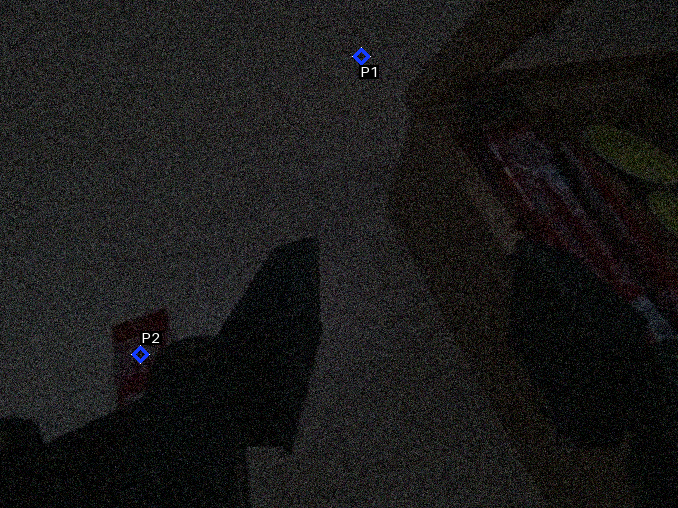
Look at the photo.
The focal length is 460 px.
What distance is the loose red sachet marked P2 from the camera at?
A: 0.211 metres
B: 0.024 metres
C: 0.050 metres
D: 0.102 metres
A
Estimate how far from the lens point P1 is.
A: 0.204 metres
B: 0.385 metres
B
